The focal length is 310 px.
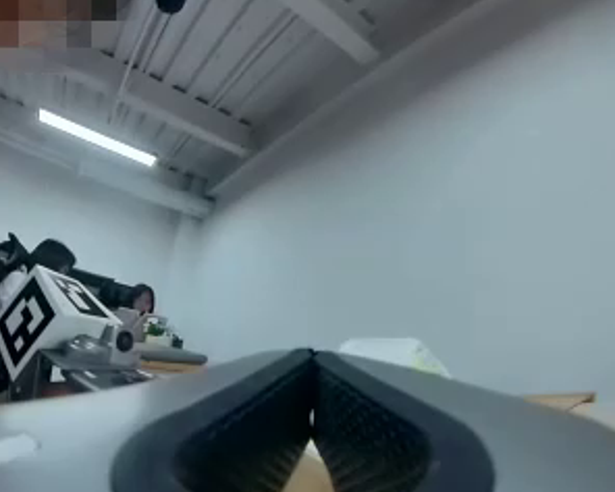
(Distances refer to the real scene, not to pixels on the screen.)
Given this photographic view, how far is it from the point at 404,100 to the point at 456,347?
56.27 inches

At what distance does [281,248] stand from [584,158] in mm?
1986

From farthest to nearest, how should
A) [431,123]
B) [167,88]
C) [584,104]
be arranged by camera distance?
[167,88] → [431,123] → [584,104]

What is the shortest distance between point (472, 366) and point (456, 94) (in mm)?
1360

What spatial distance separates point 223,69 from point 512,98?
2.27 m

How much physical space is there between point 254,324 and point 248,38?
2272 millimetres

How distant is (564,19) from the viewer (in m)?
1.01

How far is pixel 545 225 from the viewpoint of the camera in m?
1.06

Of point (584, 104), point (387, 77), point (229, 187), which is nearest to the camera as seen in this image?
point (584, 104)

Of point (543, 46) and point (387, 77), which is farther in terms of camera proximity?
point (387, 77)

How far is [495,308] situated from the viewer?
1.17m

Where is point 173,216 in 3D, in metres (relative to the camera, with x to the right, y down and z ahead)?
(-1.859, -0.373, 4.151)

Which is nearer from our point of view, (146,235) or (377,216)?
(377,216)

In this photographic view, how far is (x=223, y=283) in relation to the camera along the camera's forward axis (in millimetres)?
3037

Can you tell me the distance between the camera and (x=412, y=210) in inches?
62.17

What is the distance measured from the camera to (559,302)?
97.9 cm

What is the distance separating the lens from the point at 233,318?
2751 mm

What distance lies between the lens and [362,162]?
1.94m

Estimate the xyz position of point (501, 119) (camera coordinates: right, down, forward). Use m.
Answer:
(0.924, -0.577, 1.257)

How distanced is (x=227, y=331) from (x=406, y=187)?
2012 mm

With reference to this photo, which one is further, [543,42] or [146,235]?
[146,235]

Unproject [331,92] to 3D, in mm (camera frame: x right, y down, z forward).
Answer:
(183, -1176, 2213)

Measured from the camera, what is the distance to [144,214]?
3.92m
